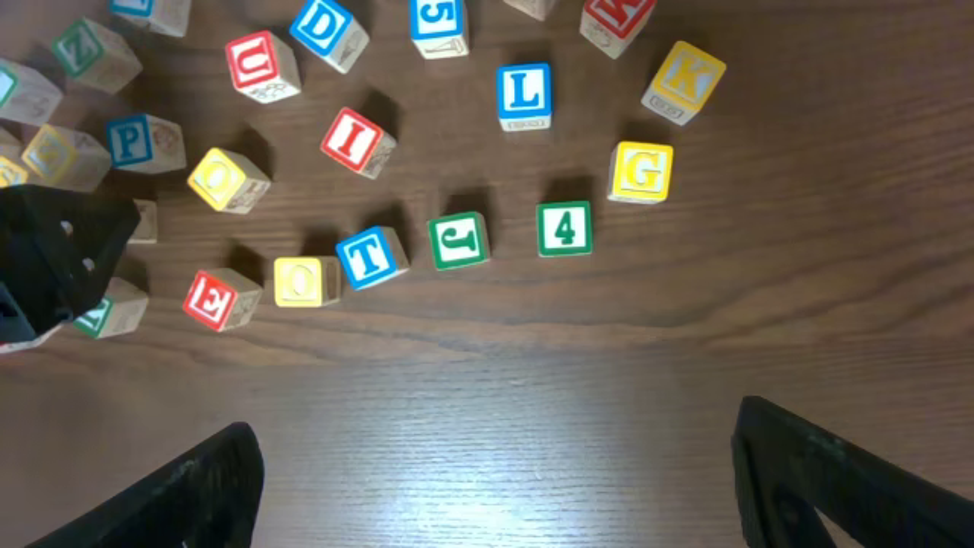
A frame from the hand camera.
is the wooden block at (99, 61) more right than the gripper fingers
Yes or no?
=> no
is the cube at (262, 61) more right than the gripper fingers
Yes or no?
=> no
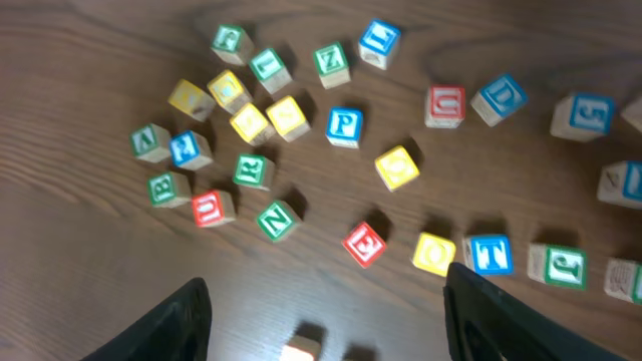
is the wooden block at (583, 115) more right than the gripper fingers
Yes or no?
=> yes
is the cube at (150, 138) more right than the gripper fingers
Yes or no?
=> no
